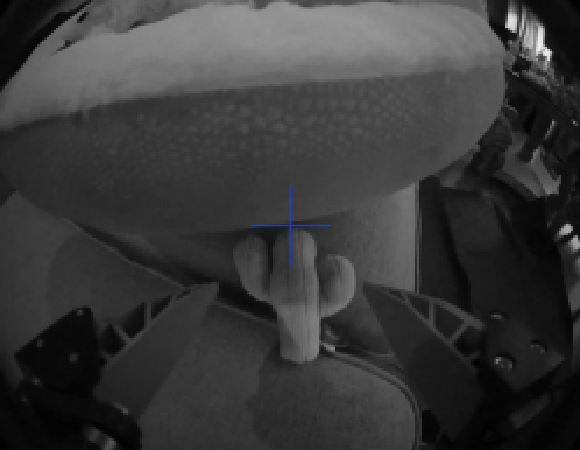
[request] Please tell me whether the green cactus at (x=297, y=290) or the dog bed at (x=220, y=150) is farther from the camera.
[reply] It would be the green cactus.
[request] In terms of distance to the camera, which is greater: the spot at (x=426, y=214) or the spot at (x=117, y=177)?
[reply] The spot at (x=426, y=214), it's more distant.
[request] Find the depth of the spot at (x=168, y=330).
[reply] It's 0.07 metres away.
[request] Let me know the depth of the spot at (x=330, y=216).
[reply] Roughly 0.23 metres from the viewpoint.
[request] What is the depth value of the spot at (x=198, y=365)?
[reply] I'd say 0.14 metres.
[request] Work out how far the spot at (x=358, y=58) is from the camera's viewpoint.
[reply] Maybe 0.05 metres.
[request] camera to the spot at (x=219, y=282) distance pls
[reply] The camera is 0.21 metres from the spot at (x=219, y=282).
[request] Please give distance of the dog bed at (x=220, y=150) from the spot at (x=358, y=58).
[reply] ~0.04 metres
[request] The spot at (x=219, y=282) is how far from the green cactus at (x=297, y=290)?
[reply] Looks like 0.09 metres.
